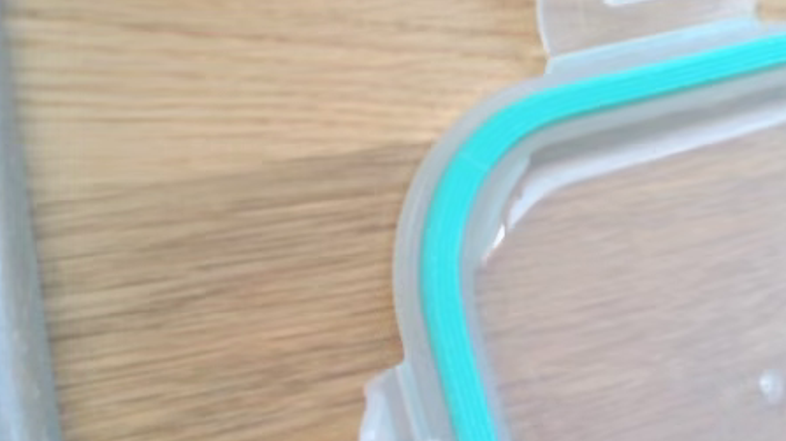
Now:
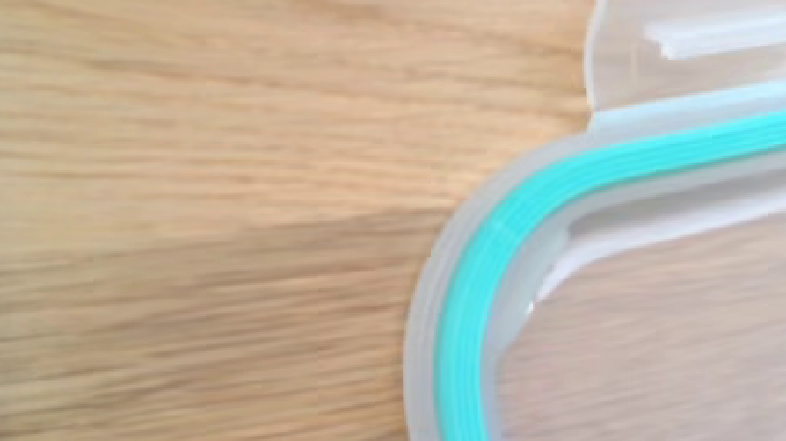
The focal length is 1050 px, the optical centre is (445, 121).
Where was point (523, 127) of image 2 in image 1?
[502, 70]
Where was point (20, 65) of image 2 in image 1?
[69, 30]
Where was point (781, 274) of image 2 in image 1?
[743, 193]
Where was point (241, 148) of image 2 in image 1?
[258, 94]
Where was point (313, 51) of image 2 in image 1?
[315, 11]
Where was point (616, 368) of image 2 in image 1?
[597, 276]
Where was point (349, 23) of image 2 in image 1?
out of view
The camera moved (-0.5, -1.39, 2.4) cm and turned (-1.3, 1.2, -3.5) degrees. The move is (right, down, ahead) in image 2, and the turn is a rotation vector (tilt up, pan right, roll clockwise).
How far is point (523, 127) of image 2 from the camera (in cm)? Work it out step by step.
Same point in image 1: (502, 70)
Lens distortion: small
Corrected for the turn = (502, 70) rotated by (1.3, -1.2, 3.5) degrees = (484, 49)
Parallax in y = 49 - 127 = -78 px
Pixels from centre = 49 - 121 = -72 px
Depth = (focal length * move down - pixels from centre * move ahead) / parallax = (1050 * (-1.39) - (-72) * 2.4) / (-78) = (-1459.5 - (-172.8)) / (-78) = -1286.7 / (-78) = 16.5 cm
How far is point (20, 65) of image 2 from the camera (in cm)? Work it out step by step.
Same point in image 1: (69, 30)
Lens distortion: small
Corrected for the turn = (69, 30) rotated by (1.3, -1.2, 3.5) degrees = (50, -19)
Parallax in y = -19 - 65 = -84 px
Pixels from centre = -19 - 121 = -140 px
Depth = (focal length * move down - pixels from centre * move ahead) / parallax = (1050 * (-1.39) - (-140) * 2.4) / (-84) = (-1459.5 - (-336)) / (-84) = -1123.5 / (-84) = 13.4 cm
